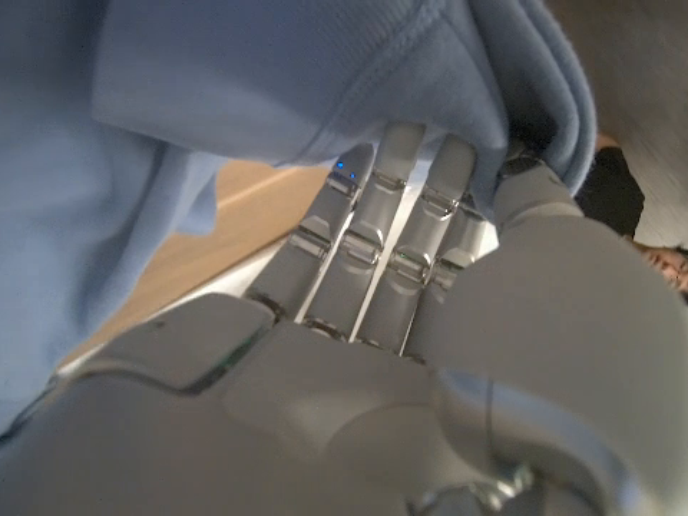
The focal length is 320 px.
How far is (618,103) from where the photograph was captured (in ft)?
3.577

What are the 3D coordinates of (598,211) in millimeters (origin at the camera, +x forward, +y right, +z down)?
(976, 874, -150)

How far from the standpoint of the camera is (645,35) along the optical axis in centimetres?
95.7

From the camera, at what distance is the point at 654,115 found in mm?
1030

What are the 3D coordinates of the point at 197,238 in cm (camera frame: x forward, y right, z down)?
(40.0, -16.4, -2.0)

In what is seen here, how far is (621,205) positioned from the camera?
97.5cm

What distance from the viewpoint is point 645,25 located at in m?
0.947

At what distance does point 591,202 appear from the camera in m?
0.984

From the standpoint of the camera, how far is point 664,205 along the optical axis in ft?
3.704

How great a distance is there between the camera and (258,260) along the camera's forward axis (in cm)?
53.5

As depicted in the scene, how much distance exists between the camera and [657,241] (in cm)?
120.9

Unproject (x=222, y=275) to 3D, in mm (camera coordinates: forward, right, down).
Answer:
(516, -177, 26)
